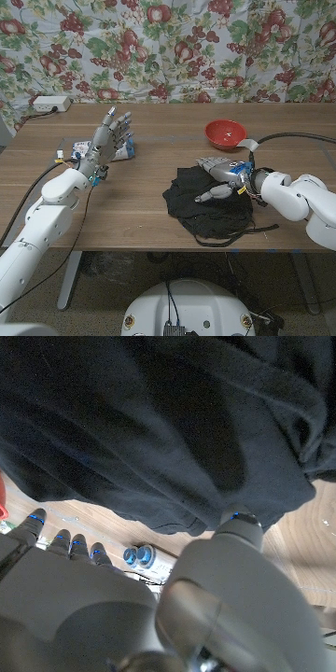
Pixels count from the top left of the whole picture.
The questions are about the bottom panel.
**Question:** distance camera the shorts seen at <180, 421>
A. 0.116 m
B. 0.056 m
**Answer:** A

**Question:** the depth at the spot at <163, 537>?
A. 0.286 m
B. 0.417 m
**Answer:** B

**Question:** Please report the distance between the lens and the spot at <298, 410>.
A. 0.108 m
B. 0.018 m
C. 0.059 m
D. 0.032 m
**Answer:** A

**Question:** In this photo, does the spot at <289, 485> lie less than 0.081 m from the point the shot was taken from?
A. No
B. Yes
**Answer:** A

